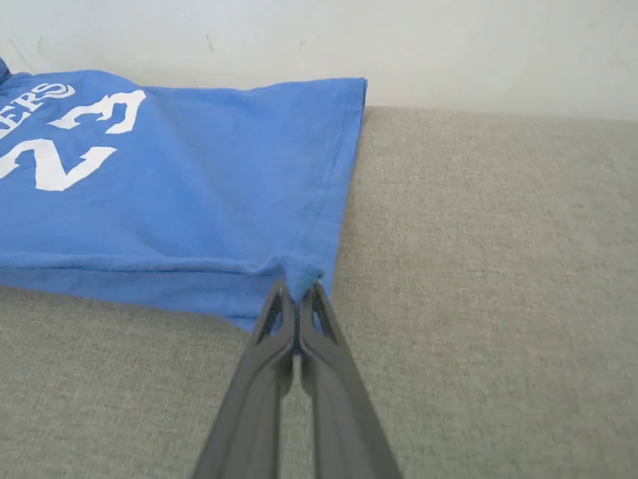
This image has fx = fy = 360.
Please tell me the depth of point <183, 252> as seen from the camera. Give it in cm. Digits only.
17.7
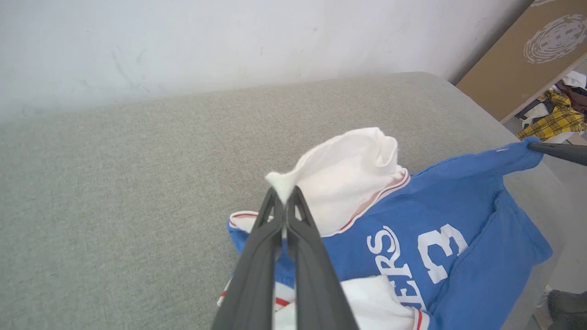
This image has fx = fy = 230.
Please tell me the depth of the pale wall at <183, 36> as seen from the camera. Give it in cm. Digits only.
39.1
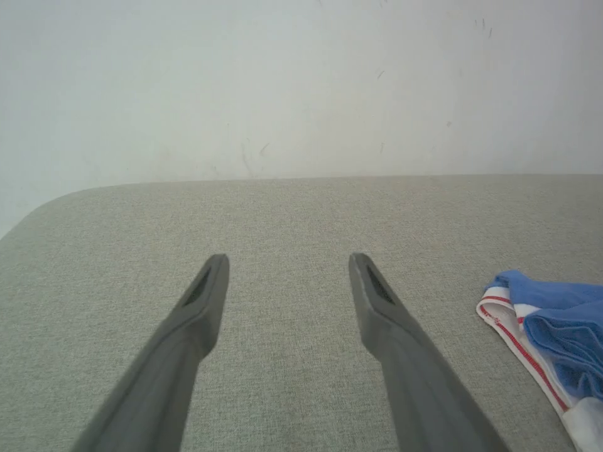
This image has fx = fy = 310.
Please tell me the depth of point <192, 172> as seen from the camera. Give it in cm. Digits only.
59.6
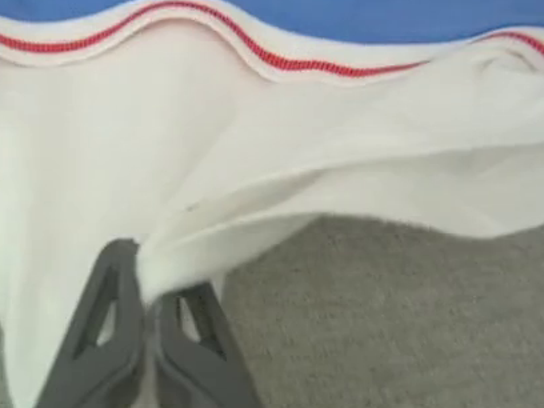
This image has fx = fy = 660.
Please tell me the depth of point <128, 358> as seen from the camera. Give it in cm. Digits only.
7.7
